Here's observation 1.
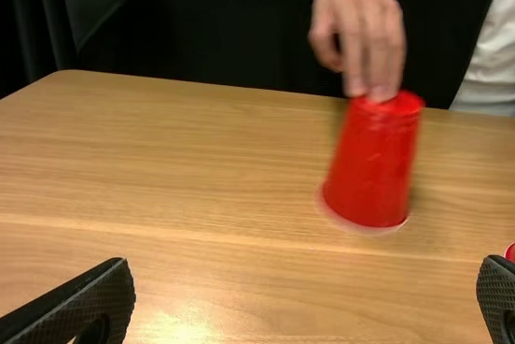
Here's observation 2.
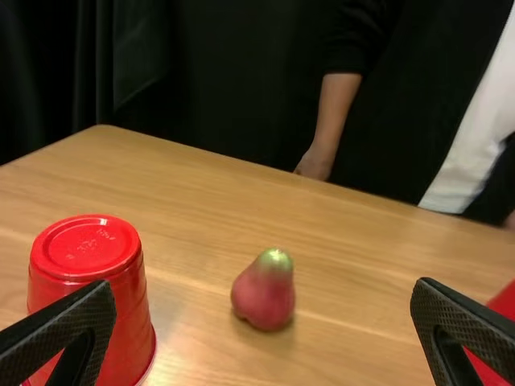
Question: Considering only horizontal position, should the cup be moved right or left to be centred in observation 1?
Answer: left

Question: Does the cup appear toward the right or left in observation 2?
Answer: left

